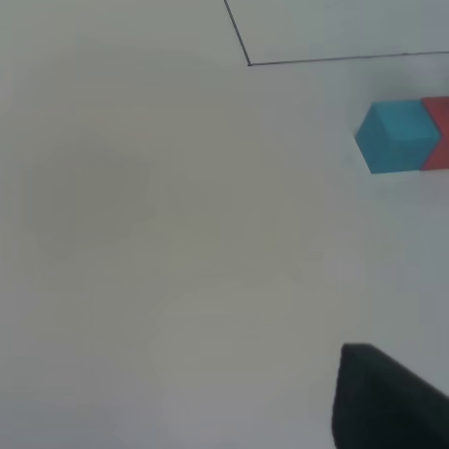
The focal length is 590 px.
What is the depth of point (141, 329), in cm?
36.7
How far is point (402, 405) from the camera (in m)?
0.096
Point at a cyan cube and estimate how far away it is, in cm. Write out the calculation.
Pixel: (396, 135)
Edge pixels: (396, 102), (400, 171)
Size in pixels = √((400 - 396)² + (171 - 102)²) = 69 px
Real size ≈ 5.3 cm
Distance from the camera = focal length · real size / size in pixels = 590 · 5.3 / 69 = 45.3 cm
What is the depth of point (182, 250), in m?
0.405
